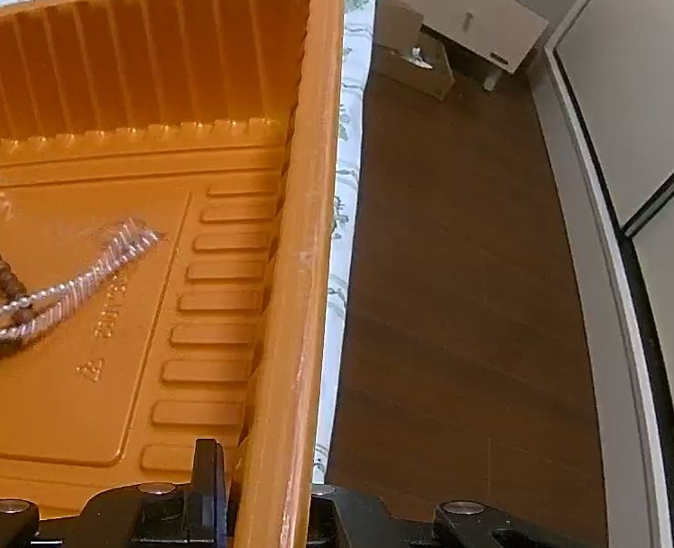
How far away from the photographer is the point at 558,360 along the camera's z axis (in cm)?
121.5

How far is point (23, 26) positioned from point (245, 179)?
0.127 metres

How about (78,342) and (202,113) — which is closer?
(78,342)

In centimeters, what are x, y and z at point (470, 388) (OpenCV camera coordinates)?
(22.0, 18.3, 107.6)

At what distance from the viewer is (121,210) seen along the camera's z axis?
0.252m

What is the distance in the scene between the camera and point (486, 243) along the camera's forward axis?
4.392 feet

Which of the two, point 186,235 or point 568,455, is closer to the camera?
point 186,235

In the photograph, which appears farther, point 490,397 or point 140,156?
point 490,397

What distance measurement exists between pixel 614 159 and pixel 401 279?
66.2 cm

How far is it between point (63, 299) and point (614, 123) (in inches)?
60.20

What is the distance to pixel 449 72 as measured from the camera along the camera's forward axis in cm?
159.5

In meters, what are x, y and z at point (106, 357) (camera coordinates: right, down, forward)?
(-0.072, 0.026, 0.203)

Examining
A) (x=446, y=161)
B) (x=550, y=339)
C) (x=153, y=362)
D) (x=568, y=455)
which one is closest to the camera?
(x=153, y=362)

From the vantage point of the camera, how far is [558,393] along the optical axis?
45.81 inches

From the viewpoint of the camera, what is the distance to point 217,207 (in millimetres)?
249

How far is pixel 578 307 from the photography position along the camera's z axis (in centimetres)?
135.7

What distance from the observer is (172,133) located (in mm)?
287

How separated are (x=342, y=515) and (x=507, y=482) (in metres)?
0.977

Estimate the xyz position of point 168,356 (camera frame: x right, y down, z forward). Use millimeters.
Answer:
(-52, 25, 203)

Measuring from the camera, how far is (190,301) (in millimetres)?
218

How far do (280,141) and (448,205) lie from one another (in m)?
1.121

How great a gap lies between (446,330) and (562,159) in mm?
741

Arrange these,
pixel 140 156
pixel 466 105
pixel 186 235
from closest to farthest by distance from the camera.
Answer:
1. pixel 186 235
2. pixel 140 156
3. pixel 466 105
